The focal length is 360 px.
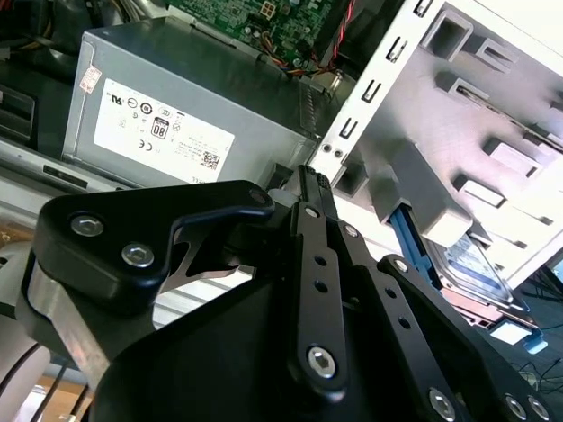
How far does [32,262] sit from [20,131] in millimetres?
179

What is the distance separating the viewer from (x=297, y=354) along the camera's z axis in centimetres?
6.2

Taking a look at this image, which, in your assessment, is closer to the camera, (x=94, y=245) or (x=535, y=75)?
(x=94, y=245)

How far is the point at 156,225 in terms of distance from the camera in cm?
8.4

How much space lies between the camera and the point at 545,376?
1.885 meters

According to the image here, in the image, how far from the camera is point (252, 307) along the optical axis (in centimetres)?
7.9

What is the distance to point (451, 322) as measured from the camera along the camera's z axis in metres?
0.096

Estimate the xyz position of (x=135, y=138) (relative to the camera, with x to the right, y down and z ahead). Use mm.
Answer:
(-88, -44, 213)

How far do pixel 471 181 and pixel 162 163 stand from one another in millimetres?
317

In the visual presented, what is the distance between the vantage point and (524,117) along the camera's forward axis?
1.138 feet

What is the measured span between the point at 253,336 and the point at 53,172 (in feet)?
0.668

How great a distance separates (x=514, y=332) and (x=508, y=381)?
0.841 feet

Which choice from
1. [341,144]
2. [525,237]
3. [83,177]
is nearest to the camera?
[341,144]

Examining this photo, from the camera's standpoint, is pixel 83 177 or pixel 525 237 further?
pixel 525 237

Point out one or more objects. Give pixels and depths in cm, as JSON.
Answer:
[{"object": "disk", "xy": [473, 269], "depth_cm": 31.6}]

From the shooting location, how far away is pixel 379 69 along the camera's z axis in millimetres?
173

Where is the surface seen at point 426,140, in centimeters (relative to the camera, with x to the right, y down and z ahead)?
(15.0, -7.2, 36.5)

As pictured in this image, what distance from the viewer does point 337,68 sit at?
0.639ft
